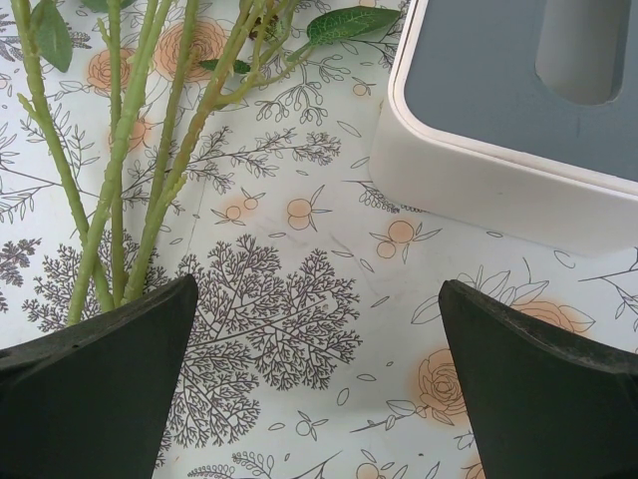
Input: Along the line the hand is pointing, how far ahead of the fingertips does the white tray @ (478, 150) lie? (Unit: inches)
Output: 0.8 inches
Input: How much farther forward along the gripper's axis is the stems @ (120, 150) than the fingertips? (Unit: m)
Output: 0.046 meters
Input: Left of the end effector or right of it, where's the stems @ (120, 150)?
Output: left
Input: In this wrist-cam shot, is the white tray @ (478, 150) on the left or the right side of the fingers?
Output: right
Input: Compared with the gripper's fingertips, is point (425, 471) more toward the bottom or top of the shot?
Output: bottom
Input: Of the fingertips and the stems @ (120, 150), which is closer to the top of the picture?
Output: the stems @ (120, 150)
